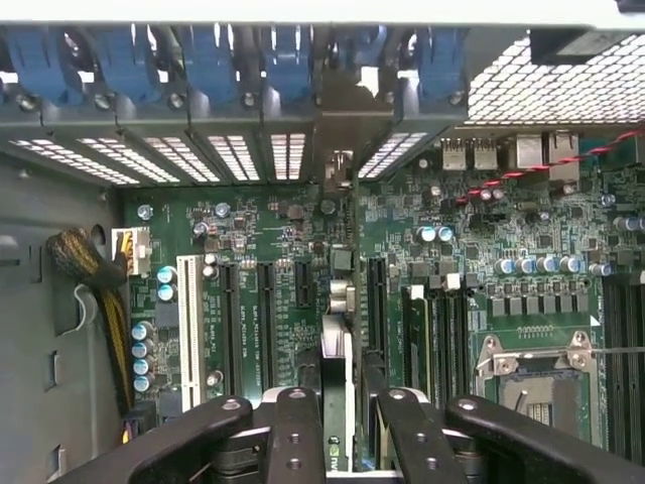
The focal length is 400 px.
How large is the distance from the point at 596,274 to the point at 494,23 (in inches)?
8.41

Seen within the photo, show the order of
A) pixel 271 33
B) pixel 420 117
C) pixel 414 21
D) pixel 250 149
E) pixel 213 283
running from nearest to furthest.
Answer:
pixel 414 21, pixel 271 33, pixel 420 117, pixel 250 149, pixel 213 283

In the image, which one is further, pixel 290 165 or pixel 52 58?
pixel 290 165

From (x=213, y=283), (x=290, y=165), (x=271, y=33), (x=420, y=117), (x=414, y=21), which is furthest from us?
(x=213, y=283)

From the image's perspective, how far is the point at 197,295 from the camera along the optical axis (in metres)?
0.207

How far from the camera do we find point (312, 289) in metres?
0.221

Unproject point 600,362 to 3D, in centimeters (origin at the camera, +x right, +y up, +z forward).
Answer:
(16.7, -6.9, 23.6)

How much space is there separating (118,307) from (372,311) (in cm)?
13.1

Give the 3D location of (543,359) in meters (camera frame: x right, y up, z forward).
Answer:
(0.130, -0.066, 0.231)

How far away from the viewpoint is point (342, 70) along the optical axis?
0.113m

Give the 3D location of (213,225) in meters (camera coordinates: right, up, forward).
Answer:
(-0.060, 0.012, 0.219)

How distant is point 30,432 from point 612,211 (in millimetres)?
311

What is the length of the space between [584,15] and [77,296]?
7.46 inches

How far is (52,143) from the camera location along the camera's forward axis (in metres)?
0.125

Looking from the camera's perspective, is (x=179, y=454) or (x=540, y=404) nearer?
(x=179, y=454)

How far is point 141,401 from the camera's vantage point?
0.213m

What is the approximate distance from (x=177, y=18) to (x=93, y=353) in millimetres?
170

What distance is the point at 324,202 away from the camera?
0.222m

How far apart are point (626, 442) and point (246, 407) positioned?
25.4cm

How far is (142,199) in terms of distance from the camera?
216 millimetres

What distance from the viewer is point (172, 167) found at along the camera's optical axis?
17.2 centimetres

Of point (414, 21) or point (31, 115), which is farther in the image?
point (31, 115)

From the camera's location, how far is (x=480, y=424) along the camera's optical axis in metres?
0.093
